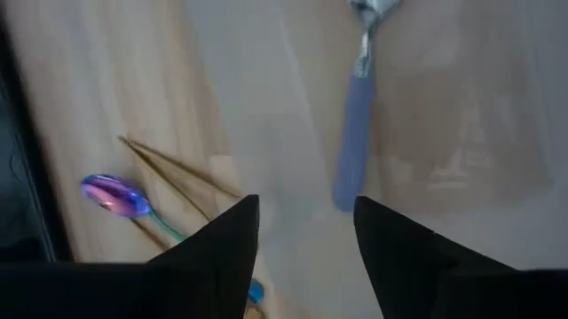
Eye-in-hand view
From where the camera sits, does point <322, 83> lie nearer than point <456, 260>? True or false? False
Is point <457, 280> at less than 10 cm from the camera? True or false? True
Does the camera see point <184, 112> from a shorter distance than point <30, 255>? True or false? True
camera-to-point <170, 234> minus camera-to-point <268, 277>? 4 cm
